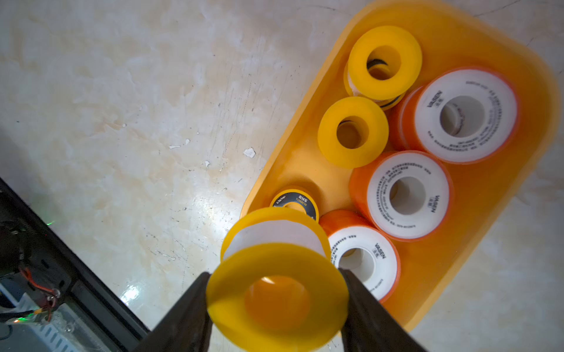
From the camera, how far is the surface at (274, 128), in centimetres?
About 23.1 centimetres.

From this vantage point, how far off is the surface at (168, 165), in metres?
About 0.251 metres.

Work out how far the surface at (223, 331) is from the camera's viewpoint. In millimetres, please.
About 80 millimetres.

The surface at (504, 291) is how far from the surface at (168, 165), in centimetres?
About 39.8 centimetres.

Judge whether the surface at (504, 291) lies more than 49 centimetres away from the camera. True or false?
False.

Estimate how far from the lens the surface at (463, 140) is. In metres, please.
About 0.159 metres.

